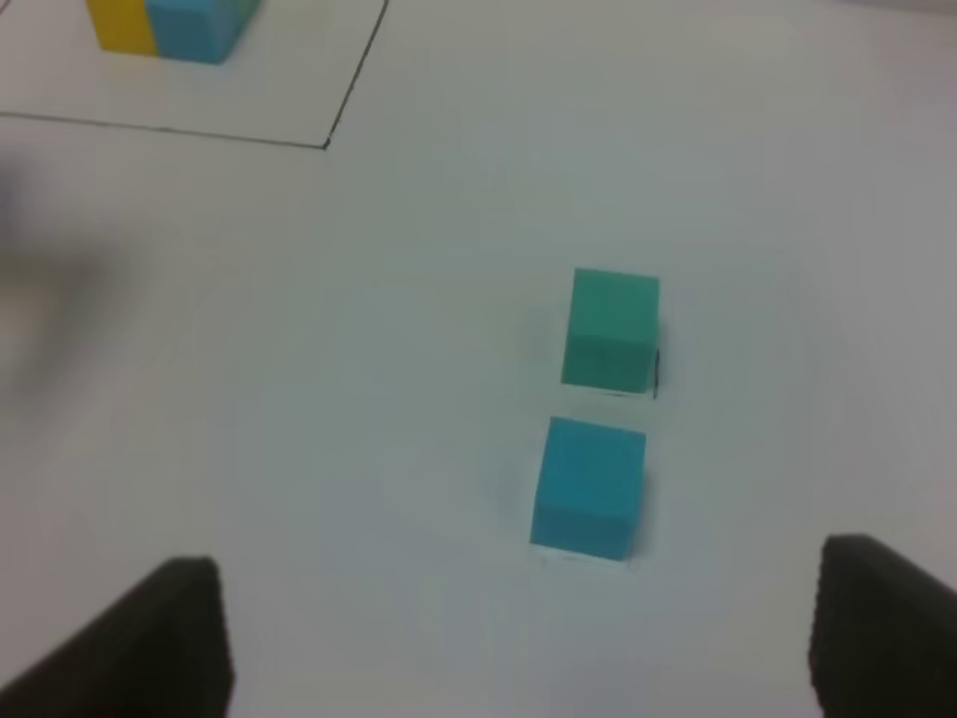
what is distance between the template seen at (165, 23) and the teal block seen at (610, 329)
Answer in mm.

357

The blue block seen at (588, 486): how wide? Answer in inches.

1.6

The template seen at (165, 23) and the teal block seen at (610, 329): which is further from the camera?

template

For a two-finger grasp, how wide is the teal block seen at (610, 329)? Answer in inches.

1.6

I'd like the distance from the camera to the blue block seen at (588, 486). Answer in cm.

35.9

